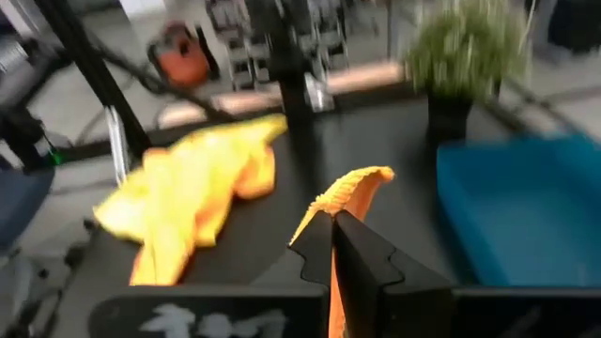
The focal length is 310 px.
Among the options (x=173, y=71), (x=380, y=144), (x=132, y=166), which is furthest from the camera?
(x=173, y=71)

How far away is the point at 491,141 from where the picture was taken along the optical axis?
0.49 m

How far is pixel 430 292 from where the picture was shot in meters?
0.04

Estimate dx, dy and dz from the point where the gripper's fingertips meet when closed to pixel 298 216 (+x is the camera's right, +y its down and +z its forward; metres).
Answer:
(-0.017, 0.049, 0.338)

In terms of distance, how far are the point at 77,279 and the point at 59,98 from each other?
12.502ft

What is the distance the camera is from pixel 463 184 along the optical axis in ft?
1.42

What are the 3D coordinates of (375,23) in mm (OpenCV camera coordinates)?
(744, -1506, 3102)

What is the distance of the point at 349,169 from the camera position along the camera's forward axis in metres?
0.51

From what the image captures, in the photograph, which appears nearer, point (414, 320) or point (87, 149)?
point (414, 320)

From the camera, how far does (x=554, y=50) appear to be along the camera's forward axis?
2372 mm

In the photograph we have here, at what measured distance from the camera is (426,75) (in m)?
0.45

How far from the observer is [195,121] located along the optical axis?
0.68m

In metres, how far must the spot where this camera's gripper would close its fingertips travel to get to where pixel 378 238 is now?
0.03

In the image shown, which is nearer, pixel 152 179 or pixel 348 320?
pixel 348 320

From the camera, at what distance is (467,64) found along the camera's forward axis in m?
0.41

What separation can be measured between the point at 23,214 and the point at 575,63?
3.41m

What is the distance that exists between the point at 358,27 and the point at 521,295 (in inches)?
136.24

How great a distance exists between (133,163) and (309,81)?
40.8 cm

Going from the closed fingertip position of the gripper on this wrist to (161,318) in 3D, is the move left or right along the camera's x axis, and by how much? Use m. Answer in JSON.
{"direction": "left", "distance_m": 0.027}

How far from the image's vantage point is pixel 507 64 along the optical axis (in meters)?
0.41

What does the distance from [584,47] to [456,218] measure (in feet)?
9.43

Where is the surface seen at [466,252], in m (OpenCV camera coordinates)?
(0.194, 0.097, 0.359)

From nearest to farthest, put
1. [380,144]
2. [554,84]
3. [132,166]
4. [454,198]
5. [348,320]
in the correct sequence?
1. [348,320]
2. [454,198]
3. [380,144]
4. [132,166]
5. [554,84]

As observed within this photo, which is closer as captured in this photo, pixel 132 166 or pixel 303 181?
pixel 303 181

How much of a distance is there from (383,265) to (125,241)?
19.95 inches

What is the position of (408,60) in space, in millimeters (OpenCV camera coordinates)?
(169, -175, 480)

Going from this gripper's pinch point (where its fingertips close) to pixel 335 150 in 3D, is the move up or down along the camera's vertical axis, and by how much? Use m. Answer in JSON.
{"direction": "up", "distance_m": 0.055}
